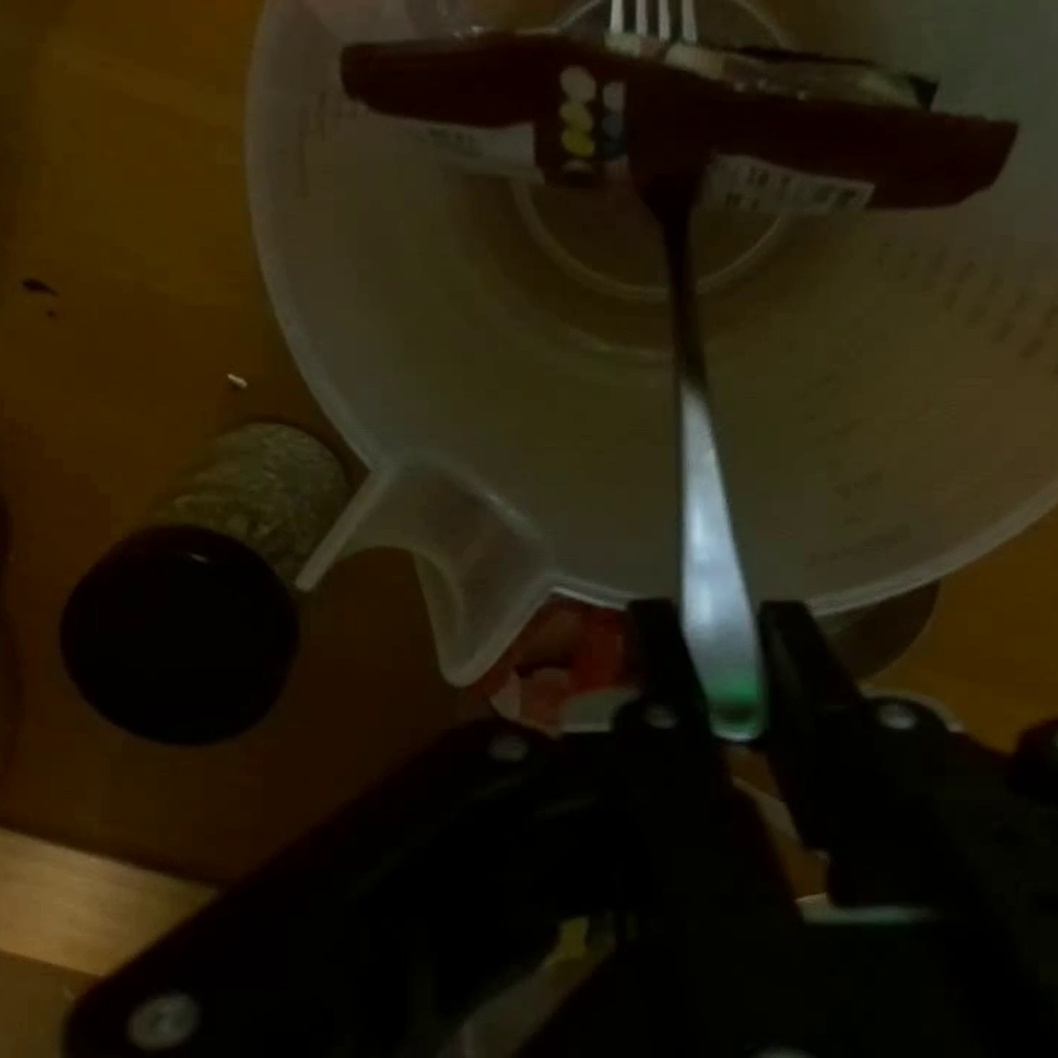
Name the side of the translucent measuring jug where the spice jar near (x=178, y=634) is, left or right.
Left.
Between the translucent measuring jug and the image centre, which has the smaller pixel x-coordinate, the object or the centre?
The centre.
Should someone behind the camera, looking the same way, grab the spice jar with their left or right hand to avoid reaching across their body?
Left.
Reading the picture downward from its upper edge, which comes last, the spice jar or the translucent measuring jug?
The spice jar.
